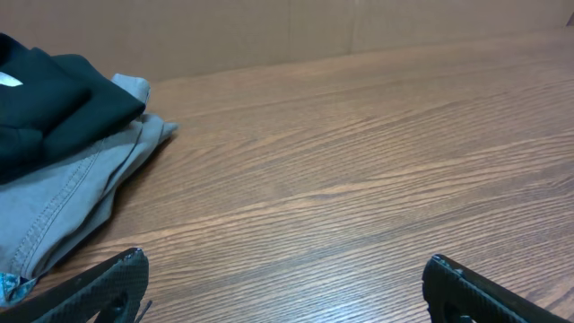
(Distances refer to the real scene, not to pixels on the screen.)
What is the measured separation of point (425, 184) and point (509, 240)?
9.4cm

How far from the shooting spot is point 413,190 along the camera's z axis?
0.328m

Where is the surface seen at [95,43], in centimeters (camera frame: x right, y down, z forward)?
(-32.6, -20.1, 48.9)

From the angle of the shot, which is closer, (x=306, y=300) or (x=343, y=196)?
(x=306, y=300)

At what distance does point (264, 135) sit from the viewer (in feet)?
1.363

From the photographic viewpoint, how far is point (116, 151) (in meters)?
0.294

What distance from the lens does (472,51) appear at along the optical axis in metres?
0.661

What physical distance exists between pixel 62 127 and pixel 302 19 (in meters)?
0.464

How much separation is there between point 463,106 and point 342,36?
0.288 meters

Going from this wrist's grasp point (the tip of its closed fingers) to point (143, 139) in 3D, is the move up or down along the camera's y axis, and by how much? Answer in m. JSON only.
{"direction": "up", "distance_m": 0.060}

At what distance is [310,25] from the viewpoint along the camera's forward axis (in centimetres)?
58.6

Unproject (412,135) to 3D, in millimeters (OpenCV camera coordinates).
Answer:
(176, -38, 412)

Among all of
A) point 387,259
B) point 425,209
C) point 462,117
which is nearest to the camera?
point 387,259

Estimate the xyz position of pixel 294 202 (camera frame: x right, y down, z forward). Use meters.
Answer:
(0.007, 0.043, 0.317)

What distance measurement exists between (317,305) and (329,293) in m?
0.015

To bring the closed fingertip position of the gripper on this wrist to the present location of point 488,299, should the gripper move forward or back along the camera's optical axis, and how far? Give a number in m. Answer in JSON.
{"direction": "back", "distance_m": 0.029}

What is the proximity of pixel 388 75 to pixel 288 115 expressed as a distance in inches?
9.57

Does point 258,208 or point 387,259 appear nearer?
point 387,259

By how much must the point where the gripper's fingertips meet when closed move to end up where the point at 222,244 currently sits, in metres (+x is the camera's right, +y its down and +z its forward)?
(-0.061, 0.044, 0.181)

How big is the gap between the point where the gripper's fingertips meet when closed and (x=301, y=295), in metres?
0.163

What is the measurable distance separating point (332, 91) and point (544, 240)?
35.6cm

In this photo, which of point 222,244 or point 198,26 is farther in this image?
point 198,26

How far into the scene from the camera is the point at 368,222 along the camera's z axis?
0.969ft

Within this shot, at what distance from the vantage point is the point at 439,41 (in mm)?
709

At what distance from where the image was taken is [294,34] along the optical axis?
586 millimetres

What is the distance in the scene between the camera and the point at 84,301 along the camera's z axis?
6.7cm

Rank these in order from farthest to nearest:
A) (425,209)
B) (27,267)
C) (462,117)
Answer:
(462,117) → (425,209) → (27,267)
